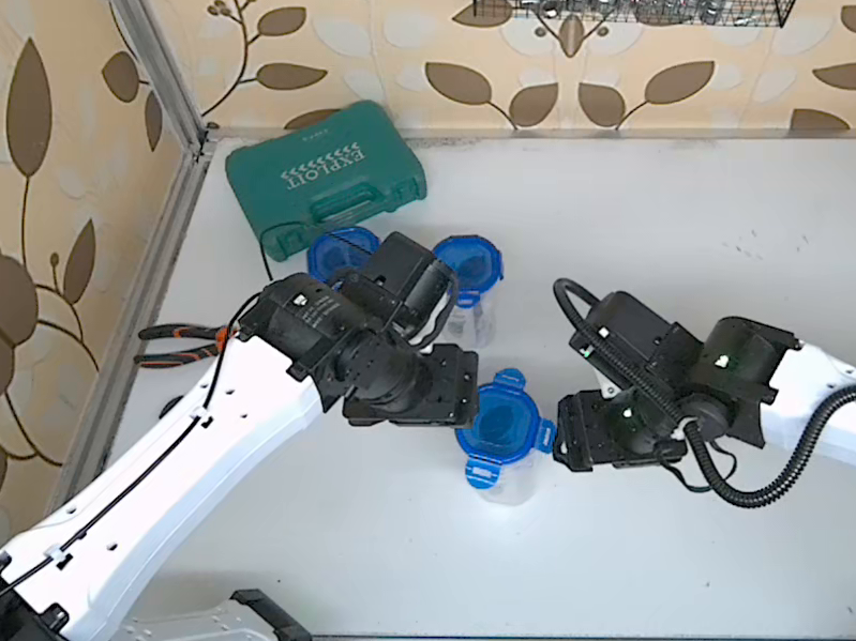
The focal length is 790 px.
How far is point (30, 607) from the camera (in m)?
0.398
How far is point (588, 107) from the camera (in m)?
1.242
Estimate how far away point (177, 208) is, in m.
1.216
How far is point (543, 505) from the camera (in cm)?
88.1
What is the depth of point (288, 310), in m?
0.519
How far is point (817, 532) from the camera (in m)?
0.832
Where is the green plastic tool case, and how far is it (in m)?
(351, 167), 1.132 m
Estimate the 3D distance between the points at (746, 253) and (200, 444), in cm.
82.0
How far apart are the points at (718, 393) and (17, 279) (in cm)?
77.5
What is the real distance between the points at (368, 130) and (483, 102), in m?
0.185
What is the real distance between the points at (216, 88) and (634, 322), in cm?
87.2
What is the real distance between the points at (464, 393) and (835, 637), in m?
0.467
